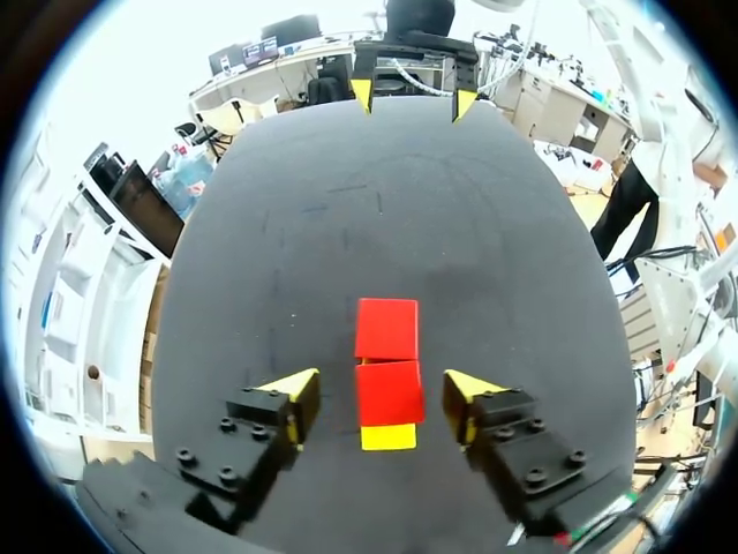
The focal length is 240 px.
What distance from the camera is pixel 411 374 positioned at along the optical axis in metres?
0.113

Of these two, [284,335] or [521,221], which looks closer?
[284,335]

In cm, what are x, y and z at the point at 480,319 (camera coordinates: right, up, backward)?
(10.5, -3.9, -23.8)

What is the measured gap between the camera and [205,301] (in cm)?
26.0

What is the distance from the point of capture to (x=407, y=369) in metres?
0.113

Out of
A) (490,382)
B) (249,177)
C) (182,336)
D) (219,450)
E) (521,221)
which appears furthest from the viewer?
(249,177)

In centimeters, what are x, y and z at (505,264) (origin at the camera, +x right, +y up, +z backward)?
(15.1, 2.1, -26.6)

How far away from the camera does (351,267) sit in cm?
27.2

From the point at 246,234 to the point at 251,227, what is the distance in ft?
0.044

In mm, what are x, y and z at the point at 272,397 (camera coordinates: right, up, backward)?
(-40, -42, -76)

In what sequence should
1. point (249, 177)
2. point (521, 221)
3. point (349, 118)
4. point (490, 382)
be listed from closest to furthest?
point (490, 382) < point (521, 221) < point (249, 177) < point (349, 118)

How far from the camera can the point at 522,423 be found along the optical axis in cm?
6.0

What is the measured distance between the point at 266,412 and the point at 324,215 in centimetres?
28.0

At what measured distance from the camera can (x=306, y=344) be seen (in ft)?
0.770

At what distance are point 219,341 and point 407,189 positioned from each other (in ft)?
1.040

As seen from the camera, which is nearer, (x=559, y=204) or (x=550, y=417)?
(x=550, y=417)

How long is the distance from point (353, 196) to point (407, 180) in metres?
0.084

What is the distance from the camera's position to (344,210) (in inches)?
12.27

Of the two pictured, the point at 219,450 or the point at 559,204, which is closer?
the point at 219,450

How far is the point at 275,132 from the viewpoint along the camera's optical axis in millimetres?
446

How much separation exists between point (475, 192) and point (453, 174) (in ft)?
0.152

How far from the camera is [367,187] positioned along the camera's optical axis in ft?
1.084
